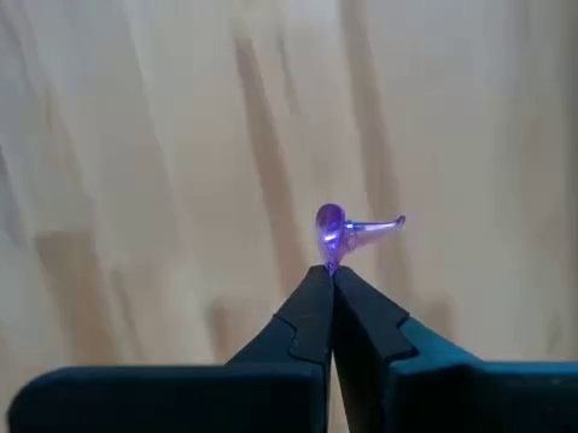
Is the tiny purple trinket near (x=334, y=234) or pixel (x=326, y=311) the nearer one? pixel (x=326, y=311)
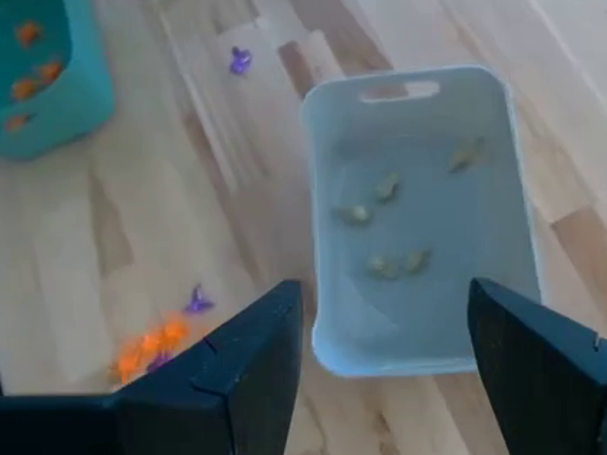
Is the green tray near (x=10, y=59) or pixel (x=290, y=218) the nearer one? pixel (x=290, y=218)
